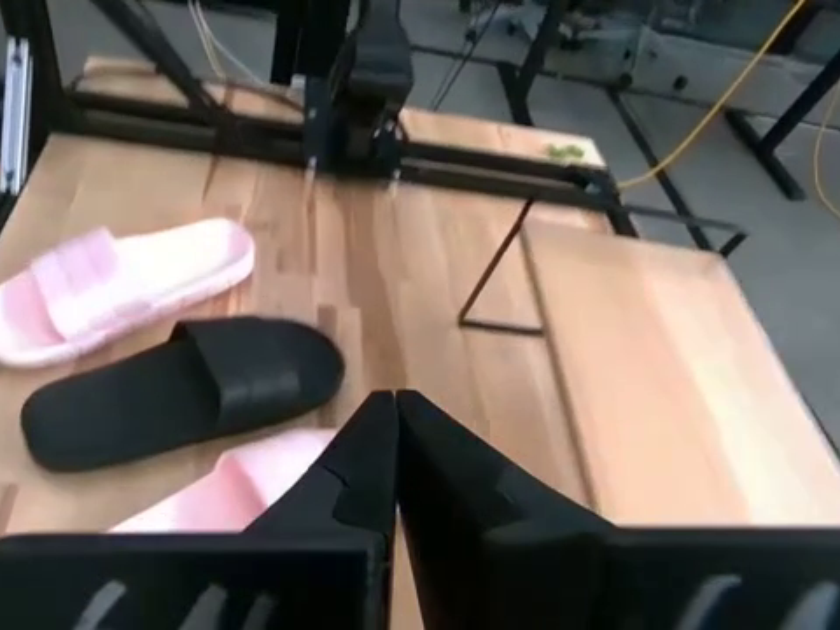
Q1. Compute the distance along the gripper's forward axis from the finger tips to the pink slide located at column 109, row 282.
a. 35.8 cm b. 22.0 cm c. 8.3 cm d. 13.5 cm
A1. a

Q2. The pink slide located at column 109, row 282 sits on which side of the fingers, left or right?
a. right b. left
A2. b

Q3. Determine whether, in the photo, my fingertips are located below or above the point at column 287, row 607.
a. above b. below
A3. a

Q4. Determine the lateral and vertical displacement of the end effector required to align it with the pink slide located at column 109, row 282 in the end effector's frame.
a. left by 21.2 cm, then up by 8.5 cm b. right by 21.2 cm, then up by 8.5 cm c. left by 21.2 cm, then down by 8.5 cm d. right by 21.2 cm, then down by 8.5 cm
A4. c

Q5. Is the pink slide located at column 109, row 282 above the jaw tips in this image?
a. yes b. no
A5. a

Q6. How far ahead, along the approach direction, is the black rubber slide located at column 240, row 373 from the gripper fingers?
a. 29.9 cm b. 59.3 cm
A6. a

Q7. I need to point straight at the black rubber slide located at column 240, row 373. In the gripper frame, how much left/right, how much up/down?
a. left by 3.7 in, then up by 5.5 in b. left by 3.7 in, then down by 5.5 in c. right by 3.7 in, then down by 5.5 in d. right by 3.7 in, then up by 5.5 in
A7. b

